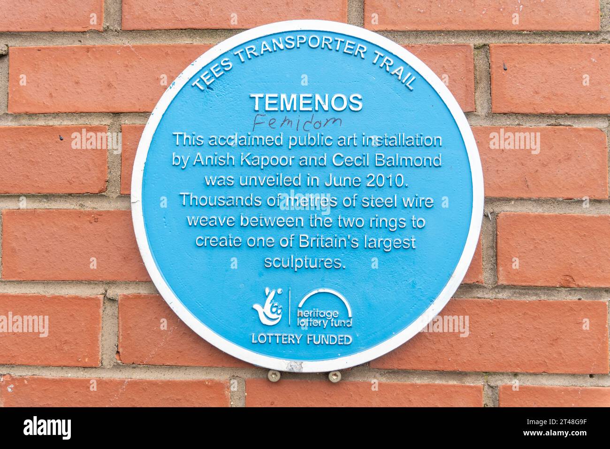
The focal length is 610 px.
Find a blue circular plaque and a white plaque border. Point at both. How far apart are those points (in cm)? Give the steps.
Blue circular plaque: at (307, 196), depth ≈ 54.9 cm
White plaque border: at (394, 337), depth ≈ 54.1 cm
Gap in the image plane ≈ 14.9 cm
Depth gap = 54.9 - 54.1 = 0.8 cm
Total distance = √(gap in the image plane² + depth gap²) = √(14.9² + 0.8²) = 14.9 cm
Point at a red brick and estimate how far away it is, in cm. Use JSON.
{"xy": [359, 395], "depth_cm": 55.5}
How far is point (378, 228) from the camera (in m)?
0.55
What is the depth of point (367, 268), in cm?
54.5
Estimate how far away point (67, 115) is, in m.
0.58
